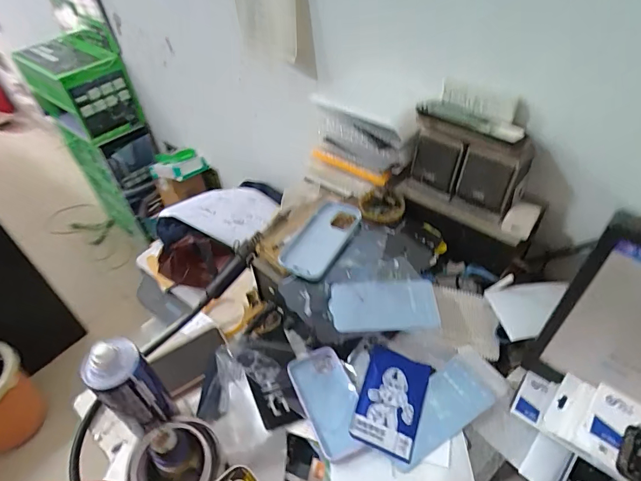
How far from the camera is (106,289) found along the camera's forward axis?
1.83 meters

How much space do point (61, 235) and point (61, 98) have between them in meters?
0.84

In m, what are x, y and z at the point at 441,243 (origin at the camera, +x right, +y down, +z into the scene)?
(0.189, 0.005, 0.636)

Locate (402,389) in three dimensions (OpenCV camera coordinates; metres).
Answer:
(0.109, 0.197, 0.539)

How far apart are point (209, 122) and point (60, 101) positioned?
1.915 feet

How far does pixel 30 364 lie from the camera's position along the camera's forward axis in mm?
1471

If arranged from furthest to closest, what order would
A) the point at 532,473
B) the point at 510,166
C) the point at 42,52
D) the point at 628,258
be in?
the point at 42,52, the point at 510,166, the point at 532,473, the point at 628,258

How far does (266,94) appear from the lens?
0.90 meters

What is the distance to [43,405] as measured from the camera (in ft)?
4.09

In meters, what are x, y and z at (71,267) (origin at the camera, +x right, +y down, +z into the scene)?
(-1.154, 0.126, 1.887)

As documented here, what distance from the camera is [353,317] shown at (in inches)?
21.71

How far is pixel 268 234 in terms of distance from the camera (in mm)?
659

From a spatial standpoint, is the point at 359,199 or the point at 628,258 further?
the point at 359,199

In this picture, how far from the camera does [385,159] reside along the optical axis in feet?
2.28

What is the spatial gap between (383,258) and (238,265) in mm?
247

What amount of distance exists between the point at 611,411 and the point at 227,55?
941 millimetres

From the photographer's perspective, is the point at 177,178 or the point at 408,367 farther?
the point at 177,178

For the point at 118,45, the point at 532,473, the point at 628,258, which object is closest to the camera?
the point at 628,258

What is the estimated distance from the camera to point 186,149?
137.1cm

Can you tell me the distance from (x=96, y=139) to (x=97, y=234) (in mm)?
701

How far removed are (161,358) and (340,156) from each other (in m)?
0.47

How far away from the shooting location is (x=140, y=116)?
4.665ft

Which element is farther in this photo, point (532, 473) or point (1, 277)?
point (1, 277)
